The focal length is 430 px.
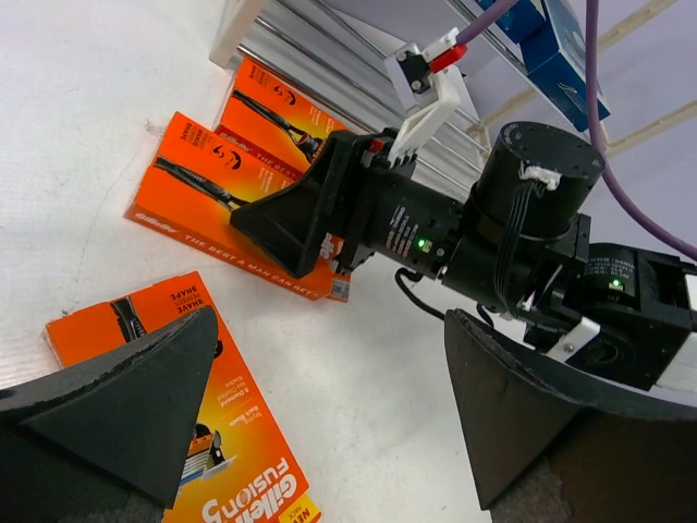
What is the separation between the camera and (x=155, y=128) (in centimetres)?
35.6

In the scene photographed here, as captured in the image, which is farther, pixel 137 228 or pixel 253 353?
pixel 253 353

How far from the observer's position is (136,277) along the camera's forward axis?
0.303 metres

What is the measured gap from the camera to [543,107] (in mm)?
776

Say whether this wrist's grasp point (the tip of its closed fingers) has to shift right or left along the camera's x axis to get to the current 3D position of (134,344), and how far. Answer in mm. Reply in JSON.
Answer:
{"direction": "left", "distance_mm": 47}

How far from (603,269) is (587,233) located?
26 mm

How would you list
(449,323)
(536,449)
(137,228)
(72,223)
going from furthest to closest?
1. (137,228)
2. (72,223)
3. (449,323)
4. (536,449)

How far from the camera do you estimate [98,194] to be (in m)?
0.307

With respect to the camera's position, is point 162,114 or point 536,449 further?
point 162,114

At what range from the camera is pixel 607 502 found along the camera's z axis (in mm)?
61

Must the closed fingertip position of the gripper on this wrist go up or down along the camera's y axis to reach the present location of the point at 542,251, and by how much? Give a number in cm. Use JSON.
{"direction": "up", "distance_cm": 2.6}

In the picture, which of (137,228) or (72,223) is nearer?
(72,223)

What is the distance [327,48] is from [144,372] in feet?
1.721

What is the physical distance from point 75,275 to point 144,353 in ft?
0.731

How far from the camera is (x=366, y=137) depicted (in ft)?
0.846

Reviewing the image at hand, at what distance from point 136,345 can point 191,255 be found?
24.4 cm

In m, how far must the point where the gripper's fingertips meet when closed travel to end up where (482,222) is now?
0.136

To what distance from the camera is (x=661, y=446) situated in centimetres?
4.7

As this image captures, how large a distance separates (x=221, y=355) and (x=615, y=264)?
0.259 metres

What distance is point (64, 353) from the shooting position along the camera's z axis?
23.8 cm

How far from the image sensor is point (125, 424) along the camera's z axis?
89 millimetres

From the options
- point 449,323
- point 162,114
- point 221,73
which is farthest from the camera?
point 221,73

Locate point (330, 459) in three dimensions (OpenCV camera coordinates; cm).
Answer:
(-1.3, 15.8, 34.9)

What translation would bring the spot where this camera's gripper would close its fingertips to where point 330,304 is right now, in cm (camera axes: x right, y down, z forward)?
(-1.0, 1.9, 25.9)

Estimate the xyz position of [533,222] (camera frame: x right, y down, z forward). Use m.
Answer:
(0.098, -0.023, 0.224)

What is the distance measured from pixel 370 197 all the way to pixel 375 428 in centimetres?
22.4

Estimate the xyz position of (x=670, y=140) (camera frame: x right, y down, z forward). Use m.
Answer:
(0.495, -0.193, 0.646)
